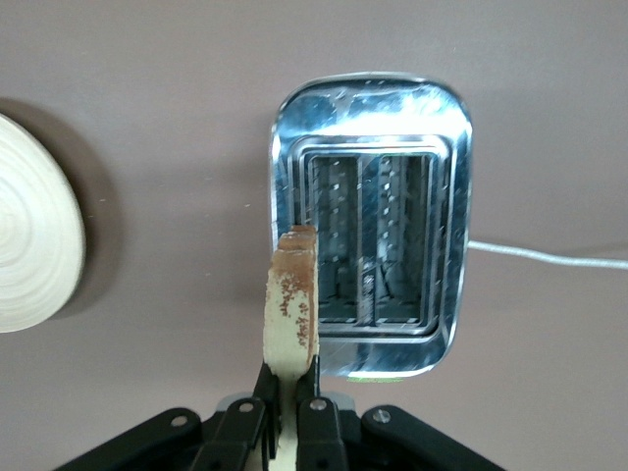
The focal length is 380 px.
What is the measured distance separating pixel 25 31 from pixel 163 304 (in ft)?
1.195

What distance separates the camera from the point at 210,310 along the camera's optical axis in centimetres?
52.0

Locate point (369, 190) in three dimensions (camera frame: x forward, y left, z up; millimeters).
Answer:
(299, -42, 36)

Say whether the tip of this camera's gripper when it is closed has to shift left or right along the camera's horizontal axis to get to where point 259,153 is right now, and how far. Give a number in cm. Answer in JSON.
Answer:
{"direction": "left", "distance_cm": 5.8}

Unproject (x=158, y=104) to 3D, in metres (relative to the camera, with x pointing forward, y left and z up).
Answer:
(0.450, 0.188, 0.158)

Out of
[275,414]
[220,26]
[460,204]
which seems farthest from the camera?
[220,26]

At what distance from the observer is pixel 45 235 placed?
1.545 feet

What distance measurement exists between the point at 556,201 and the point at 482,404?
297 mm

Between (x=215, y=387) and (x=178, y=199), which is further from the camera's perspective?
(x=215, y=387)

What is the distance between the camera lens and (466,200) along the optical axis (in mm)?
286

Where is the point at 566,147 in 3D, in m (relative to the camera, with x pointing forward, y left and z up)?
(0.435, -0.290, 0.104)

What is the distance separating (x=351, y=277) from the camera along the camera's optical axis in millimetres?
325

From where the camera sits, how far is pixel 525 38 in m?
0.408

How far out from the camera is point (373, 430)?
0.345ft

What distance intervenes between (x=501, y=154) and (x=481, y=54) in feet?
0.373

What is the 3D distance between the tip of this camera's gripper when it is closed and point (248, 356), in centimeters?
39.7

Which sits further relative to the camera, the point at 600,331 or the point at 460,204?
the point at 600,331

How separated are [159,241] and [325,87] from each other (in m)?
0.330

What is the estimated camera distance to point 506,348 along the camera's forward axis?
509 millimetres

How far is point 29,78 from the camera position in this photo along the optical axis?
451 millimetres

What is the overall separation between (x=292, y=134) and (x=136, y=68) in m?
0.280

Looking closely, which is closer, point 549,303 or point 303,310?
point 303,310

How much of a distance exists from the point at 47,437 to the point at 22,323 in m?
0.221

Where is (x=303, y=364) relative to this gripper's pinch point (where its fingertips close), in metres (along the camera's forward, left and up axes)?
(-0.027, -0.006, 0.014)

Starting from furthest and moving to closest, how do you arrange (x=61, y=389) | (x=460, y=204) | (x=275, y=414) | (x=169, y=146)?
(x=61, y=389), (x=169, y=146), (x=460, y=204), (x=275, y=414)

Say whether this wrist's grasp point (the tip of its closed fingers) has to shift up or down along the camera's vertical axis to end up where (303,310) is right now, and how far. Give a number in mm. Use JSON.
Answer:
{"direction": "up", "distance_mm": 33}

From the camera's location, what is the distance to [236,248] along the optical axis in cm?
49.4
